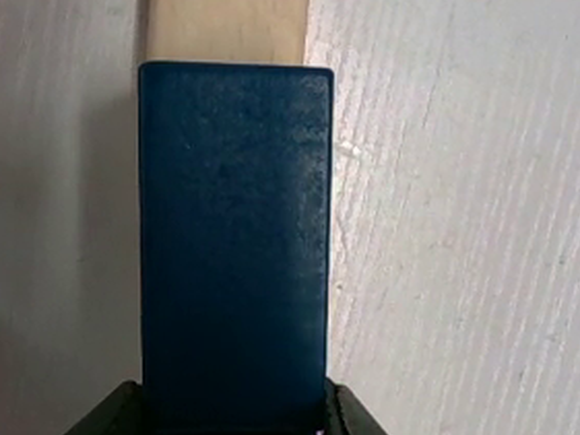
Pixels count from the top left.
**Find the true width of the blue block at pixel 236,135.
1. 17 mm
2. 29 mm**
2. 29 mm

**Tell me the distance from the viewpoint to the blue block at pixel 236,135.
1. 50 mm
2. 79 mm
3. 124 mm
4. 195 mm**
3. 124 mm

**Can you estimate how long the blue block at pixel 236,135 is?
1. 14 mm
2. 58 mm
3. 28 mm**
2. 58 mm

